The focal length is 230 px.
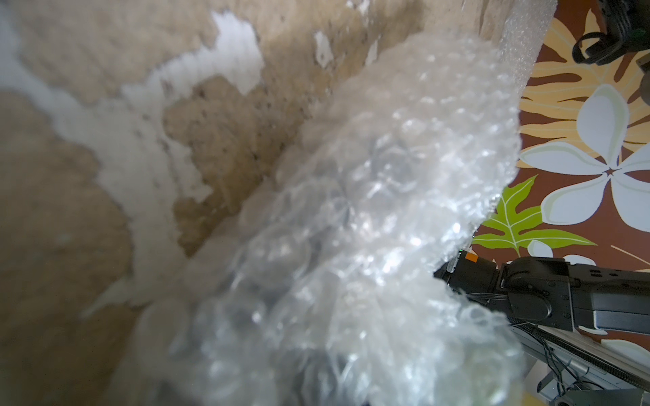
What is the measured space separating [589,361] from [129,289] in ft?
3.179

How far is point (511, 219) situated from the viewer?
587mm

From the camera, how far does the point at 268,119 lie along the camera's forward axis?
7.2 cm

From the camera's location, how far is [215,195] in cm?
6.7

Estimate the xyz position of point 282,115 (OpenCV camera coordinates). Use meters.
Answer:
(-0.014, -0.026, 0.075)

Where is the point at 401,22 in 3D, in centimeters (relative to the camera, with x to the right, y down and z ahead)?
(3.7, -7.9, 10.8)

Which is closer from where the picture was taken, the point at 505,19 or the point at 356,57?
the point at 356,57

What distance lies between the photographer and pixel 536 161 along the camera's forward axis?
0.532 meters

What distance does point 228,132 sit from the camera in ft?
0.210

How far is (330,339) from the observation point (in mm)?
61

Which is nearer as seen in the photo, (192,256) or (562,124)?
(192,256)

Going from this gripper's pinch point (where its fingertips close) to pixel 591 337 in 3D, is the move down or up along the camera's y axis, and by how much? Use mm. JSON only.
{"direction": "down", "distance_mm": 300}

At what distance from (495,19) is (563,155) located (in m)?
0.467

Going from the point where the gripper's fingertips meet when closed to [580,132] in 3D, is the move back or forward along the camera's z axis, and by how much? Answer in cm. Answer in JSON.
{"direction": "forward", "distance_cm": 39.1}

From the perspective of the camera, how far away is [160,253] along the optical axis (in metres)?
0.060

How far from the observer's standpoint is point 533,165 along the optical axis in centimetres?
53.8

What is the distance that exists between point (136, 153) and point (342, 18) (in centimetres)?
7.7

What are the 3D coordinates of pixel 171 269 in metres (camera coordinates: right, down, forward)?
(-0.042, 0.018, 0.063)

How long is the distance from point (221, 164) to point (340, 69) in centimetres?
5.6

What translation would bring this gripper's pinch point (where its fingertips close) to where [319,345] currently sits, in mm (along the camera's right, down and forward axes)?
(-1, -14, -35)

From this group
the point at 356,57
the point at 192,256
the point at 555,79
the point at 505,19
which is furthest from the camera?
the point at 555,79

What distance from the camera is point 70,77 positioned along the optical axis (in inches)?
1.60

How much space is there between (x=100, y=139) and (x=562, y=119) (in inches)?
29.17

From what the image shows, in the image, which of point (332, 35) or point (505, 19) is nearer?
point (332, 35)

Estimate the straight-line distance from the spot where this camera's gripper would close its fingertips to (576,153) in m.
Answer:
0.697

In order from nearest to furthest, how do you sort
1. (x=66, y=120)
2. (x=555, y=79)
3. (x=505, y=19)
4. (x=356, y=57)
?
(x=66, y=120), (x=356, y=57), (x=505, y=19), (x=555, y=79)

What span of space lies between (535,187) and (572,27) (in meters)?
0.311
